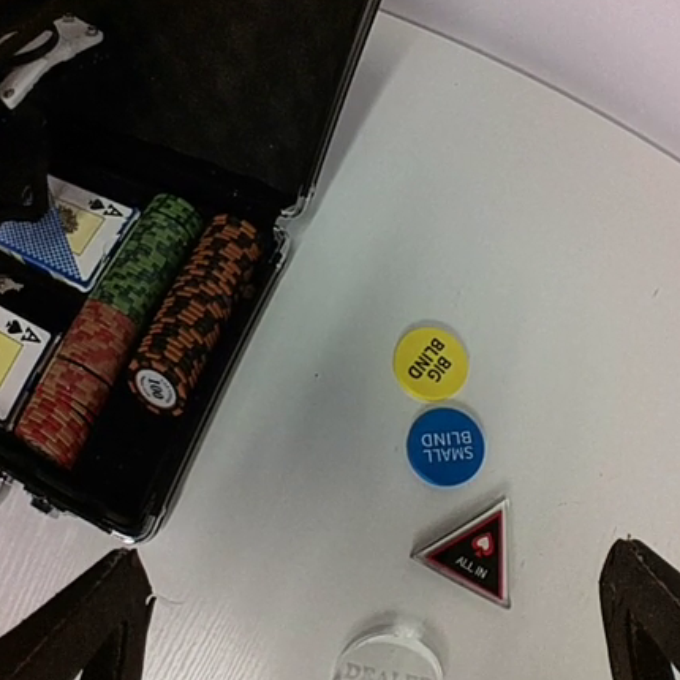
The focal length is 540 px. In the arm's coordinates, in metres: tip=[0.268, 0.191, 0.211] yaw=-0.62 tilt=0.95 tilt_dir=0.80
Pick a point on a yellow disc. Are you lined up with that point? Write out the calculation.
Yellow disc: at (430, 356)
Spot straight below the gripper: (297, 572)
Offset right in the image: about 0.084 m
Offset up in the image: about 0.136 m
Image right, in the arm's axes = (cos(yaw), sin(yaw)) = (cos(-0.62), sin(-0.62)) = (0.814, -0.581)
Image up, in the arm's axes = (-sin(yaw), cos(yaw)) = (0.581, 0.814)
Move = offset right * image right + offset up * image up = 0.084 * (0.814, -0.581) + 0.136 * (0.581, 0.814) = (0.147, 0.062) m
Target = tip + move = (0.268, 0.191) + (0.147, 0.062) = (0.415, 0.253) m
Distance to move = sqrt(0.147^2 + 0.062^2) = 0.160 m
Lined up (within 0.02 m)? 0.160 >= 0.02, so no
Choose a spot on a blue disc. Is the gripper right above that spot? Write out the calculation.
Blue disc: at (445, 435)
Spot straight below the gripper: (297, 572)
Offset right in the image: about 0.091 m
Offset up in the image: about 0.083 m
Image right, in the arm's axes = (cos(yaw), sin(yaw)) = (cos(-0.62), sin(-0.62)) = (0.814, -0.581)
Image up, in the arm's axes = (-sin(yaw), cos(yaw)) = (0.581, 0.814)
Move = offset right * image right + offset up * image up = 0.091 * (0.814, -0.581) + 0.083 * (0.581, 0.814) = (0.122, 0.015) m
Target = tip + move = (0.268, 0.191) + (0.122, 0.015) = (0.390, 0.206) m
Distance to move = sqrt(0.122^2 + 0.015^2) = 0.123 m
Lined up (within 0.02 m)? 0.123 >= 0.02, so no
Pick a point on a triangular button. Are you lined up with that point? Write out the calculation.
Triangular button: at (470, 554)
Spot straight below the gripper: (297, 572)
Offset right in the image: about 0.102 m
Offset up in the image: about 0.008 m
Image right, in the arm's axes = (cos(yaw), sin(yaw)) = (cos(-0.62), sin(-0.62)) = (0.814, -0.581)
Image up, in the arm's axes = (-sin(yaw), cos(yaw)) = (0.581, 0.814)
Move = offset right * image right + offset up * image up = 0.102 * (0.814, -0.581) + 0.008 * (0.581, 0.814) = (0.088, -0.053) m
Target = tip + move = (0.268, 0.191) + (0.088, -0.053) = (0.356, 0.138) m
Distance to move = sqrt(0.088^2 + (-0.053)^2) = 0.103 m
Lined up (within 0.02 m)? 0.103 >= 0.02, so no
